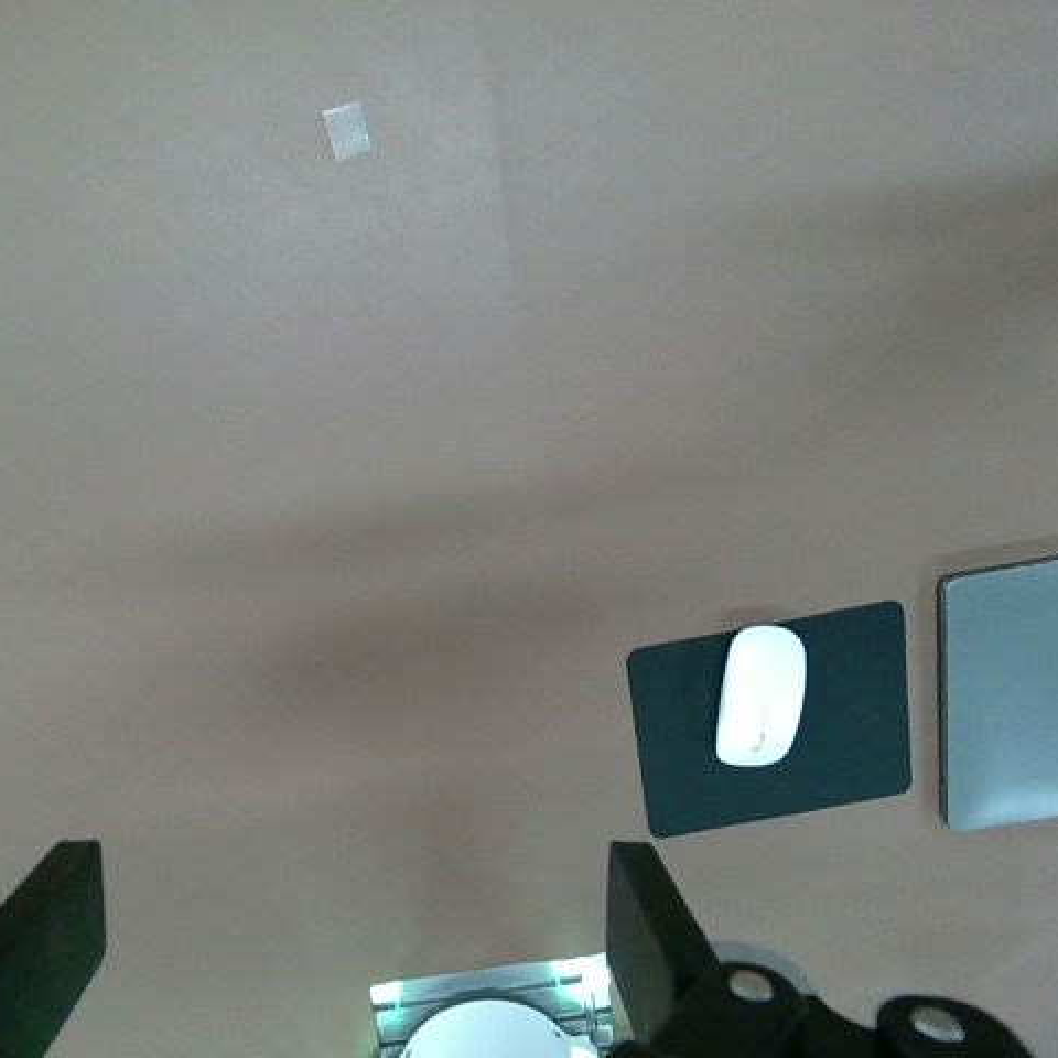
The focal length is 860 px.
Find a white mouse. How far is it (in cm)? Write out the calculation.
Pixel: (763, 684)
Opposite edges: (752, 766), (772, 626)
Apparent span = √((772 − 752)² + (766 − 626)²) = 141 px
Physical span ≈ 10.9 cm
Distance from the camera = focal length × physical span / apparent span = 860 × 10.9 / 141 = 66.5 cm
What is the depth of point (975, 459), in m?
0.59
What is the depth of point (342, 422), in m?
0.58
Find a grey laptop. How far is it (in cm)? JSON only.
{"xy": [1023, 627], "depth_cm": 61.9}
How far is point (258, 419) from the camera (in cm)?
57.9
